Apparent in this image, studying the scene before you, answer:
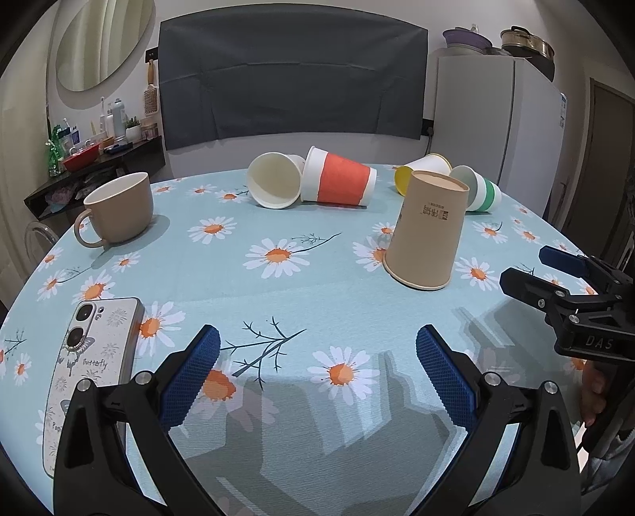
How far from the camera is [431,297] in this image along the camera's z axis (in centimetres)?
18.7

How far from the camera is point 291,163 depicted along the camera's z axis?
0.28 metres

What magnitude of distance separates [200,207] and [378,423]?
0.33m

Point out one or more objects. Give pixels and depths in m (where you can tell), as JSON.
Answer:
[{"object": "phone", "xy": [93, 369]}, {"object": "beige mug", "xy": [119, 208], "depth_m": 0.209}, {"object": "brown paper cup", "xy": [429, 228], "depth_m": 0.171}]

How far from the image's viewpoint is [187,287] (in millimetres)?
187

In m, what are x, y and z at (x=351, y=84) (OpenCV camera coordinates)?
(0.142, -0.717, 0.814)

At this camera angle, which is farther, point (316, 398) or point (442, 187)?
point (442, 187)

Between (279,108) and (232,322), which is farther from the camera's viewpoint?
(279,108)

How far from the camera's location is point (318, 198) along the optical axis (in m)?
0.31

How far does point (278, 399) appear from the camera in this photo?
0.12 meters

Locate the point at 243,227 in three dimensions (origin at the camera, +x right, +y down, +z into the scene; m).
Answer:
(-0.084, -0.036, 0.271)

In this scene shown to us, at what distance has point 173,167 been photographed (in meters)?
0.86

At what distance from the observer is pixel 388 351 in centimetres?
14.7

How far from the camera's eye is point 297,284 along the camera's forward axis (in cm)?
19.7

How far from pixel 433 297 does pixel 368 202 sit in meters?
0.17

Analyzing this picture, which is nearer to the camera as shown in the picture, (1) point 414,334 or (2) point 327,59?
(1) point 414,334

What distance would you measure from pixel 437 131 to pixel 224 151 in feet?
3.21

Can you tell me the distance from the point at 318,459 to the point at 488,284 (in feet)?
0.71
